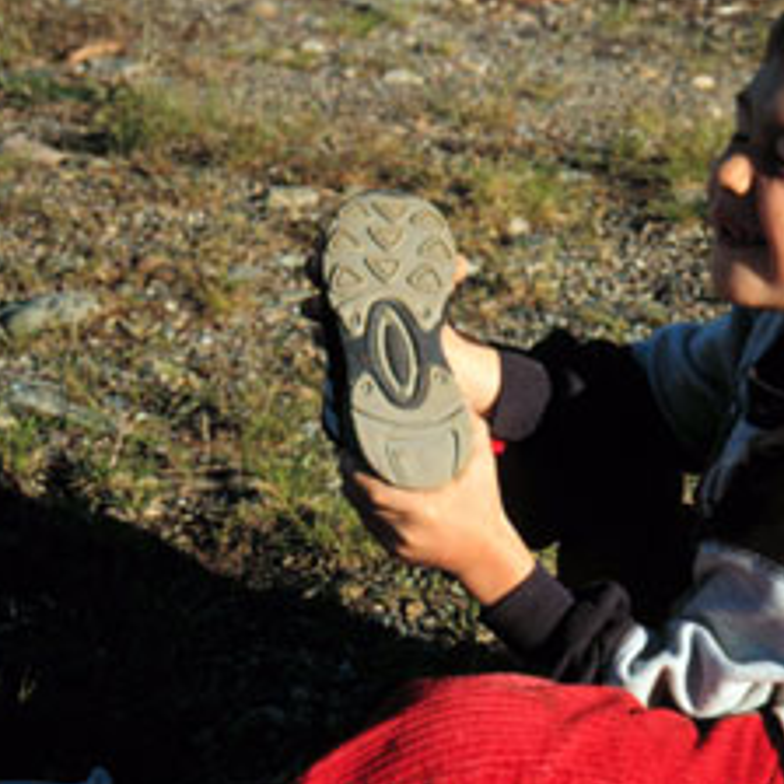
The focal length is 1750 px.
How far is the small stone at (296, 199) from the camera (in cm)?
571.1
